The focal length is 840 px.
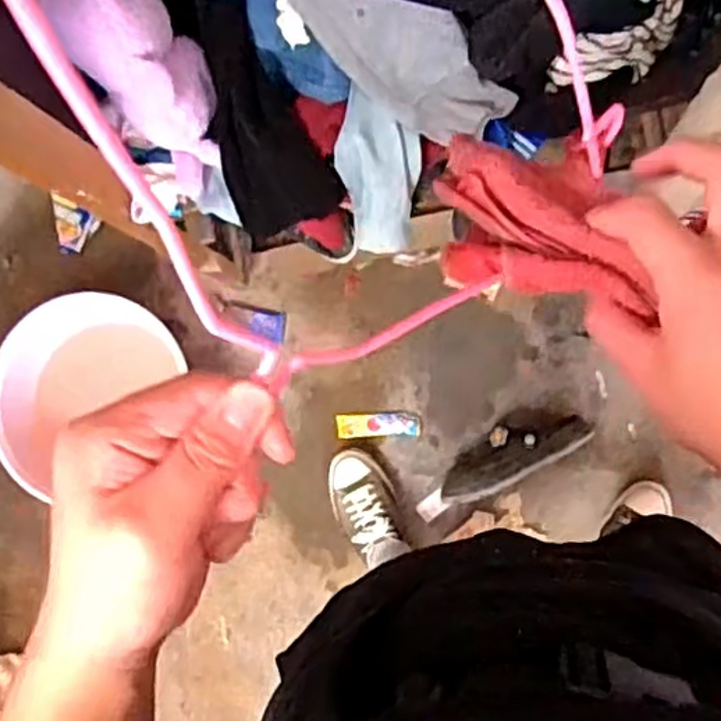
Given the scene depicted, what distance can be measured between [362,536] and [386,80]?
743 mm

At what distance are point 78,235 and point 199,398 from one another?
1.380 metres

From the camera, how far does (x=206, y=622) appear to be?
1.446 meters

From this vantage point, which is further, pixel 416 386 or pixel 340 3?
pixel 416 386

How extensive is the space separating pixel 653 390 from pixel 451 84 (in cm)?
60.1

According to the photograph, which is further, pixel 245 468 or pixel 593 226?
pixel 593 226

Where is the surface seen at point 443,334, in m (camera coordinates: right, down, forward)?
(0.142, -0.042, 1.431)

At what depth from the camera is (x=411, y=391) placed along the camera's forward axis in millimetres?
1449

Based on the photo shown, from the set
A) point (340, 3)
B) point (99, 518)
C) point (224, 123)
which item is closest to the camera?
point (99, 518)

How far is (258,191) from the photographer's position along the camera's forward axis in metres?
1.027

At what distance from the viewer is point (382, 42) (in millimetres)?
888

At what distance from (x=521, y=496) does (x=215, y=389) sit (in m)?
1.154

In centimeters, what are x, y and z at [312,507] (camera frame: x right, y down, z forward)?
(-8.5, 26.1, 146.8)

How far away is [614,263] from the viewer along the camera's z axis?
409 millimetres

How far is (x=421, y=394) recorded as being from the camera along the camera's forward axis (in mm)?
1443

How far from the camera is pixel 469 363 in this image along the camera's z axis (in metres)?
1.432

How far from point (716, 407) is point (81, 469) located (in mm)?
264

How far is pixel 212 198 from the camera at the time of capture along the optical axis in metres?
1.036

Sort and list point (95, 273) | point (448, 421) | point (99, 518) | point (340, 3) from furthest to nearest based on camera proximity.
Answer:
point (95, 273)
point (448, 421)
point (340, 3)
point (99, 518)

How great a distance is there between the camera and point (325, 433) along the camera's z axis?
4.834 feet

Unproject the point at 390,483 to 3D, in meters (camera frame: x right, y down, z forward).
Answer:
(0.052, 0.214, 1.429)

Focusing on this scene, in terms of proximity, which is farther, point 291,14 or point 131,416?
point 291,14

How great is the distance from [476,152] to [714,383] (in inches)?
6.88
